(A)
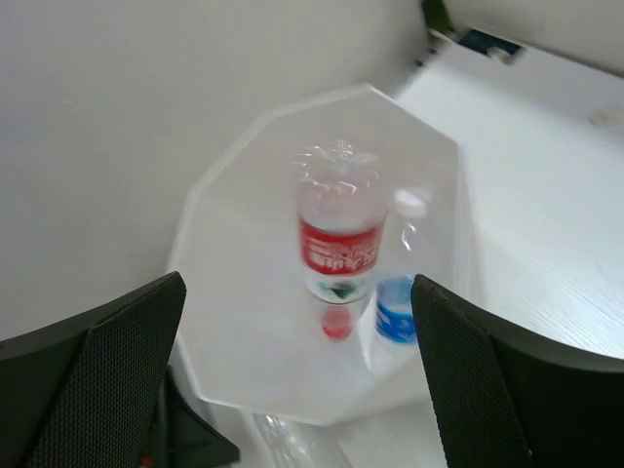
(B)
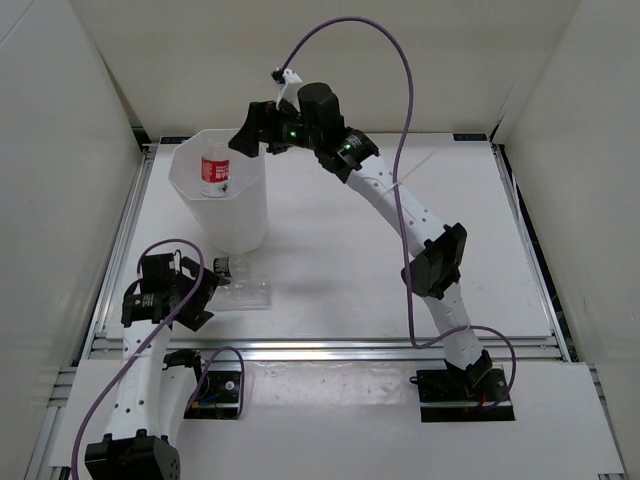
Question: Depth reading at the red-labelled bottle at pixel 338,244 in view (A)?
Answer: It's 255 millimeters away.

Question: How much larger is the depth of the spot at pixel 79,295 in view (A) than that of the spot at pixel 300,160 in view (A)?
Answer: Roughly 336 millimeters.

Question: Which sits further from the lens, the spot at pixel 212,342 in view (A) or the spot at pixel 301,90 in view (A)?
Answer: The spot at pixel 301,90 in view (A), it's more distant.

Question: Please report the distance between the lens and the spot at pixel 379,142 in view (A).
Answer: About 284 millimeters.

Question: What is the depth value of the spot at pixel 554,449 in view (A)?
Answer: The camera is 65 millimeters from the spot at pixel 554,449 in view (A).

